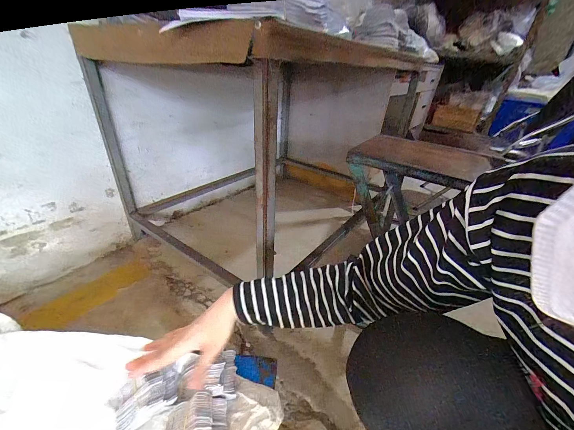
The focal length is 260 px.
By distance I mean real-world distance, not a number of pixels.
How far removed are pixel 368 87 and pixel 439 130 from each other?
1.212 m

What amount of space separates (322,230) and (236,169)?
0.630 m

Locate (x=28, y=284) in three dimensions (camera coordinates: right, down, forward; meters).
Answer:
(-0.792, 0.214, 0.805)

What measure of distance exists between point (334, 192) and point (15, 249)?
1301 mm

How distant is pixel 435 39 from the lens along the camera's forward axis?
171.4 cm

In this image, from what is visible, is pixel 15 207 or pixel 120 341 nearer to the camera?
pixel 120 341

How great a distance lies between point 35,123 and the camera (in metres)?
0.697

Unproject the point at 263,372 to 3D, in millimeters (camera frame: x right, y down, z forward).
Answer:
(-44, 291, 486)

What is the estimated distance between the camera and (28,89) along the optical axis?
0.662m

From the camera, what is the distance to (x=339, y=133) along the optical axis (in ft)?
4.690

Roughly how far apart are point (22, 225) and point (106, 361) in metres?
0.565

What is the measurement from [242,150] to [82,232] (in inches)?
32.63

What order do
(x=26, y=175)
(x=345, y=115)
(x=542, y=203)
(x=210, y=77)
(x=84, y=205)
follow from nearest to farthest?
(x=542, y=203)
(x=26, y=175)
(x=84, y=205)
(x=210, y=77)
(x=345, y=115)

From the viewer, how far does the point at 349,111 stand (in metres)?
1.245

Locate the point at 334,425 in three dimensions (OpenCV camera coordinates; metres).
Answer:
(0.103, 0.454, 0.564)

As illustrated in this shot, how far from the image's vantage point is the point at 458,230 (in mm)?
263

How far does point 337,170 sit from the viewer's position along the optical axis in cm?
165.4

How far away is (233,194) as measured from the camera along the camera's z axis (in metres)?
1.374

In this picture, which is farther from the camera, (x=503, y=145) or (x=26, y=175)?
(x=503, y=145)

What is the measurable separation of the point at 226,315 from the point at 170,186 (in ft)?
2.742

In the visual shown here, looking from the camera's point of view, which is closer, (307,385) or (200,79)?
(307,385)

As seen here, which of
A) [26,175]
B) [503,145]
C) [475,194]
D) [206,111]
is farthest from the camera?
[503,145]

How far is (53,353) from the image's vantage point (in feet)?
1.578
